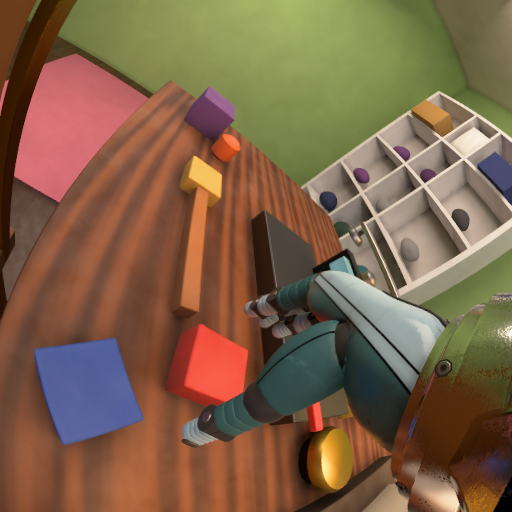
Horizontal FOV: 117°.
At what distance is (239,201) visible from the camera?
0.383m

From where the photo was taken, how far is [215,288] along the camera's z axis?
249mm

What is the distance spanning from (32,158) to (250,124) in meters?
1.991

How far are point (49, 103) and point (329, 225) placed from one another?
165.0cm

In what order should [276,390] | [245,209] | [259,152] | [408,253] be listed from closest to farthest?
[276,390], [245,209], [259,152], [408,253]

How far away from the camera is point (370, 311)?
0.071m

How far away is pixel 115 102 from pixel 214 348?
77.68 inches

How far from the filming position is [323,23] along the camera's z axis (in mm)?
1469

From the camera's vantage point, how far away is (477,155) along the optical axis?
3.585 feet

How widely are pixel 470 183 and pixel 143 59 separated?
281.0 cm

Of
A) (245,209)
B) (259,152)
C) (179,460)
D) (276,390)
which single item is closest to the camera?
(276,390)

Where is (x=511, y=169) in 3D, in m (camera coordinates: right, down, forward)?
(1.451, -0.491, 0.831)

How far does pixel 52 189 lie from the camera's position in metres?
0.807

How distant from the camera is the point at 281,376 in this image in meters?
0.076

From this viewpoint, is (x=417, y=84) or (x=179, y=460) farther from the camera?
(x=417, y=84)

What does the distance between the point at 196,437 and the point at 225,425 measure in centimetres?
2.2

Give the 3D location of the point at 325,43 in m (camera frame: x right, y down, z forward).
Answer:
(0.624, -1.907, 1.625)

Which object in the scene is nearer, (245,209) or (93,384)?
(93,384)

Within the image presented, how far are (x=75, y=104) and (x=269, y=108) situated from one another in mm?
1720

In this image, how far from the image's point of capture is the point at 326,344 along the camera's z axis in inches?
2.87

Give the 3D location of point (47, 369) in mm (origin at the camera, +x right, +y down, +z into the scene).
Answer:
(-101, 55, 83)

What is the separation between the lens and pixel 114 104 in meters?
1.376

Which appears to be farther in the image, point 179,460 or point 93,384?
point 179,460
